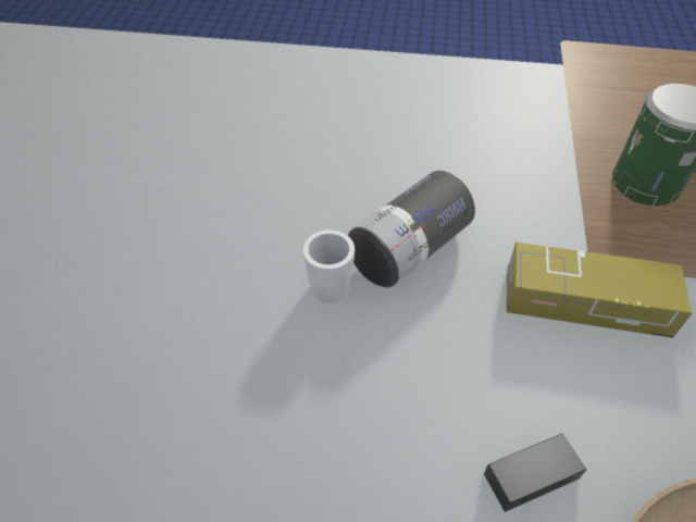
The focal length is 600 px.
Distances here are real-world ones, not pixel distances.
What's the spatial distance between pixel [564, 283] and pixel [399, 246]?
151 mm.
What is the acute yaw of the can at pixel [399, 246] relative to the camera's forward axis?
46 degrees.
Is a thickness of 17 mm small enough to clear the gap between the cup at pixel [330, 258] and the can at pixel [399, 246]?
No.
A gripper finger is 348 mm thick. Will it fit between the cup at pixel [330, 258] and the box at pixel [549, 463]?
No.
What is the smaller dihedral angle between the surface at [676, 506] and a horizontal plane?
38 degrees.
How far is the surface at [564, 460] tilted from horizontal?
0 degrees.
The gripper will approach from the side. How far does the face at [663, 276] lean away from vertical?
90 degrees.
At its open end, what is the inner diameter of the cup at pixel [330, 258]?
37 mm.
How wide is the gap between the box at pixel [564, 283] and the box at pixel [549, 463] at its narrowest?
122 mm.
